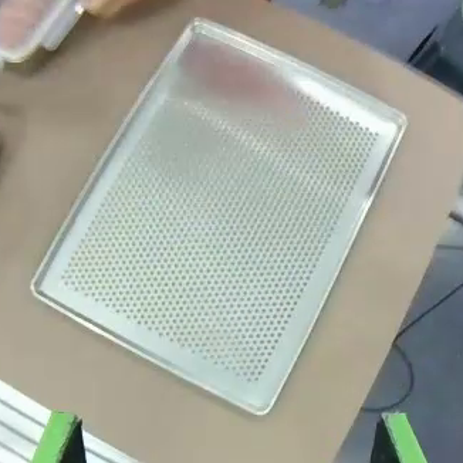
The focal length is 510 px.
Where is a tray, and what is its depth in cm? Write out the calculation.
Position in the image: (222, 205)
Edges: (108, 151), (339, 270)
Apparent span = √((339 - 108)² + (270 - 151)²) = 260 px
True span ≈ 31.0 cm
Distance from the camera = focal length · true span / apparent span = 510 · 31.0 / 260 = 60.8 cm
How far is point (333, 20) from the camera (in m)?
1.61
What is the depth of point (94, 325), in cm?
57.3
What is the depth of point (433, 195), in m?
0.61
